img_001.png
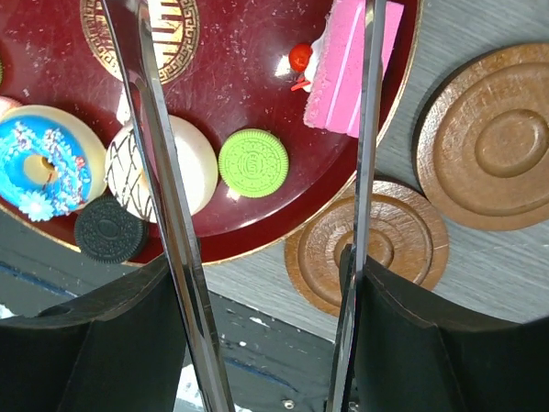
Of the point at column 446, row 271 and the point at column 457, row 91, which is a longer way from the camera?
the point at column 446, row 271
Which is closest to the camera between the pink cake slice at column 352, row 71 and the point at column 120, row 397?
the point at column 120, row 397
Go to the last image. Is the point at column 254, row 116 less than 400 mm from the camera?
yep
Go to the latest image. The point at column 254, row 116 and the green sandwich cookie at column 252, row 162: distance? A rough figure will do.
about 28 mm
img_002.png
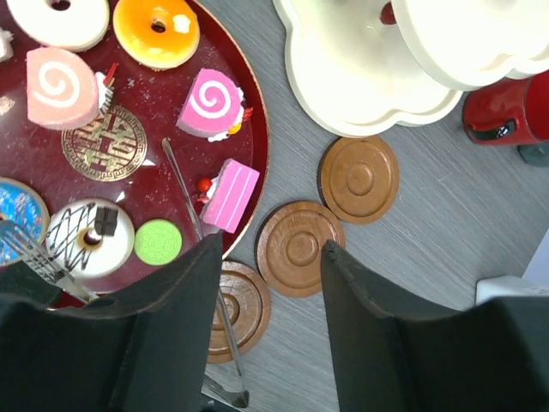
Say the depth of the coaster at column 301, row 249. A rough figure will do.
about 378 mm
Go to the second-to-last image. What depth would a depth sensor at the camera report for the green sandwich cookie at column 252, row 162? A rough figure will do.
about 223 mm
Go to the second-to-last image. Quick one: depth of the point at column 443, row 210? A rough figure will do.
about 223 mm
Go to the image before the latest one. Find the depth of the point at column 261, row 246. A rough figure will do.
about 228 mm
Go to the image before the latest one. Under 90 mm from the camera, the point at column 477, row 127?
nope
